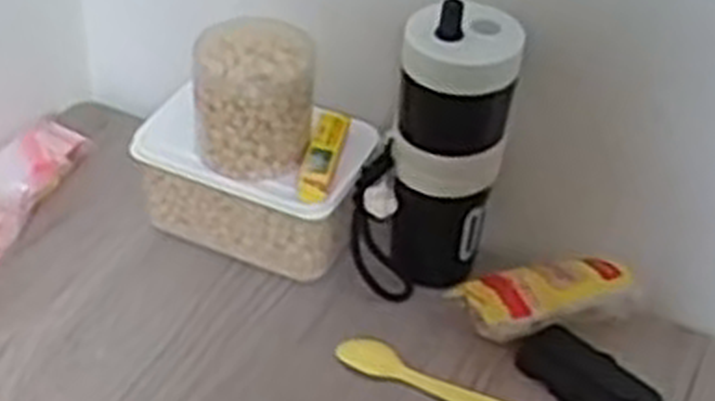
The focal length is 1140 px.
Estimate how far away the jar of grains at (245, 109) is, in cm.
93.5
